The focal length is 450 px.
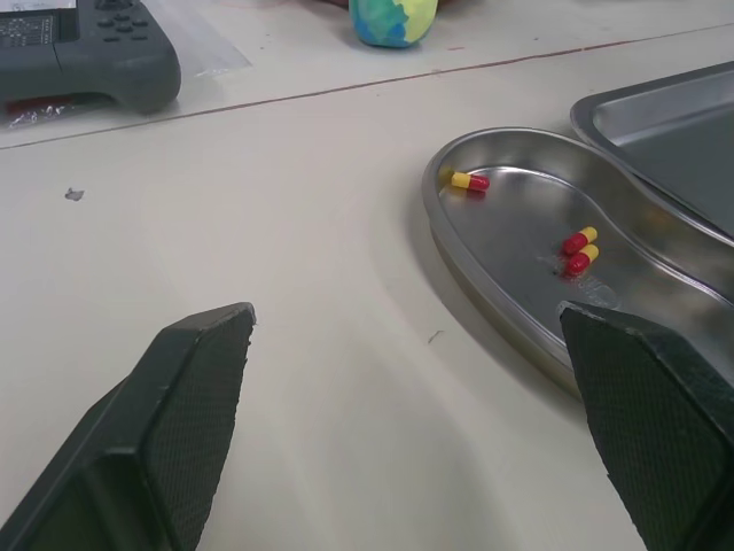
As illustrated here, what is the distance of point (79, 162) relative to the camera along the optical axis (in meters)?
0.222

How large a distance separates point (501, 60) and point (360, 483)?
34.1 centimetres

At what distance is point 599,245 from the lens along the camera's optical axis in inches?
8.51

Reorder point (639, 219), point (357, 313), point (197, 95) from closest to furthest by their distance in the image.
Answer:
point (357, 313)
point (639, 219)
point (197, 95)

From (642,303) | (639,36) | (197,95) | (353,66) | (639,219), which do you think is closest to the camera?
(642,303)

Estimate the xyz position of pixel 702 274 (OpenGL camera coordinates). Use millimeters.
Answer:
(149, 1, -201)

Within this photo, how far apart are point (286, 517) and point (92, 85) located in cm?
23.3

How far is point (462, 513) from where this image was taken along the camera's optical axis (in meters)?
0.124

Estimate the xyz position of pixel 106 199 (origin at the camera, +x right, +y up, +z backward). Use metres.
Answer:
(-0.120, 0.036, -0.204)

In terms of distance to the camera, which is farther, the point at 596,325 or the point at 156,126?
the point at 156,126

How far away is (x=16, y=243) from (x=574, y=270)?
234mm

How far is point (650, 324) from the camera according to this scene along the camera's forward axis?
0.078 metres

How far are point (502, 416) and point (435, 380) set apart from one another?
2.4 cm

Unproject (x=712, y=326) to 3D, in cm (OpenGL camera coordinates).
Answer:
(14.1, -2.0, -18.3)

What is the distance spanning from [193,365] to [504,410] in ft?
0.356

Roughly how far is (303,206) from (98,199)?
93 millimetres

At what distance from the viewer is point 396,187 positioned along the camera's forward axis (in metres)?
0.226

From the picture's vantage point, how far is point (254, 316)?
107mm

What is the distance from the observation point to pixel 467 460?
134 mm

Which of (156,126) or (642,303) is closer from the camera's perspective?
(642,303)

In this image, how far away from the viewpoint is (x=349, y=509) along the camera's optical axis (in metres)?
0.122

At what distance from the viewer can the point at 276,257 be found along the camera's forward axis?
18.6 cm
